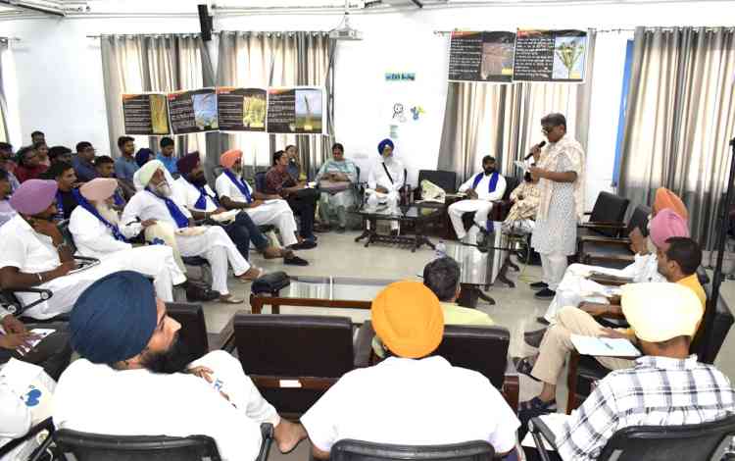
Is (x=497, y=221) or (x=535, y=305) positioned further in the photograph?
(x=497, y=221)

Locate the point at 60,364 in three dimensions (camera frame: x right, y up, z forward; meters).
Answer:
(-1.53, -0.66, 2.76)

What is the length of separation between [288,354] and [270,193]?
180 inches

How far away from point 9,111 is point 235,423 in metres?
9.81

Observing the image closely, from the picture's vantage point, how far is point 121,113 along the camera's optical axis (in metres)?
8.73

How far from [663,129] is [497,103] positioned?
2020mm

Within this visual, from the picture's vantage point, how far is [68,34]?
8711 mm

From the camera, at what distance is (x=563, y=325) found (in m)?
3.08

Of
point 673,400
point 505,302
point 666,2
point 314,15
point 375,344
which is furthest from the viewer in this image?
point 314,15

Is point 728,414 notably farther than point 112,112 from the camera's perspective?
No

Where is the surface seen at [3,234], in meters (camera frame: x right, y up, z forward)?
(-2.27, -0.03, 3.46)

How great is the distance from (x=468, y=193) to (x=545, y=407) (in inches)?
171

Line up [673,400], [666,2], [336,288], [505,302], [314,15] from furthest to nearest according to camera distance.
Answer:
1. [314,15]
2. [666,2]
3. [505,302]
4. [336,288]
5. [673,400]

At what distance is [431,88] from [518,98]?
1.20m

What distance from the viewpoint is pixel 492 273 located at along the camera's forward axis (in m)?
4.96

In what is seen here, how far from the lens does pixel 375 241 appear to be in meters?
7.13

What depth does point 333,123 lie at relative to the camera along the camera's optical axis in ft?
26.8

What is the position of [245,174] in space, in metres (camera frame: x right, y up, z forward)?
(-1.88, 0.87, 8.52)

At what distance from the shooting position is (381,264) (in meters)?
6.19

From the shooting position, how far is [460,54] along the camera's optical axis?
7.24 m

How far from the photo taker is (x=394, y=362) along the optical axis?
5.53ft

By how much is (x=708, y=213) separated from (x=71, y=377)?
7150mm

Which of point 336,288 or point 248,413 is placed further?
point 336,288
